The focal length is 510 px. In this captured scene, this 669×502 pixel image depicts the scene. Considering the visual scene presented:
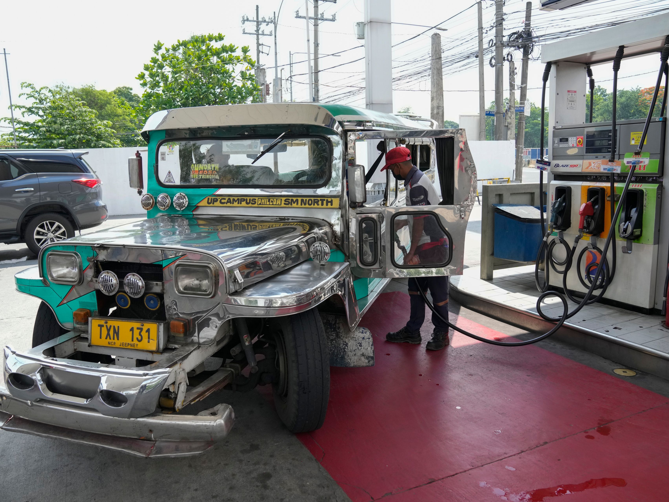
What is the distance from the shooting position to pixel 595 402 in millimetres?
3593

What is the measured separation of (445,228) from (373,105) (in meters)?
7.41

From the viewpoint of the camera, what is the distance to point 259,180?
4019 mm

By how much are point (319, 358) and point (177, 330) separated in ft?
2.66

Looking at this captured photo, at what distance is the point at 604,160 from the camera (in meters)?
5.09

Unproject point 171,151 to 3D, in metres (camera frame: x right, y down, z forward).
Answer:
(-1.38, -0.84, 4.28)

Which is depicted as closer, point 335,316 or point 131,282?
point 131,282

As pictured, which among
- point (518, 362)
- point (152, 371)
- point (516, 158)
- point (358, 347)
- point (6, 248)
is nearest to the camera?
point (152, 371)

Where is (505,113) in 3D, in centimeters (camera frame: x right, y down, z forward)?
(1108, -895, 3344)

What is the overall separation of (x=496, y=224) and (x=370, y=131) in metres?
3.07

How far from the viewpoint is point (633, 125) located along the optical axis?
4844 mm

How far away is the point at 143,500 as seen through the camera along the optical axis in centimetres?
258

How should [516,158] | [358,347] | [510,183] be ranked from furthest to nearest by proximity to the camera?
1. [516,158]
2. [510,183]
3. [358,347]

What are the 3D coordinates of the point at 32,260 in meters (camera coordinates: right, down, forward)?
(-5.33, 0.17, 8.90)

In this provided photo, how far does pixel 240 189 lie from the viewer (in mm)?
4043

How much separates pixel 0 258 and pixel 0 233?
864 millimetres

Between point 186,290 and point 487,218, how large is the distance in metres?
4.54

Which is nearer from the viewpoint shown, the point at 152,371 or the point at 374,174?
the point at 152,371

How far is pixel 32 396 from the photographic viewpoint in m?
2.53

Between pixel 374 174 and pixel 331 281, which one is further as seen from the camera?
pixel 374 174

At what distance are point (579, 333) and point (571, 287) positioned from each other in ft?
3.36

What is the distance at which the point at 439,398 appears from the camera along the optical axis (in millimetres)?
3697

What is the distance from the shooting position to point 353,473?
2.82 m
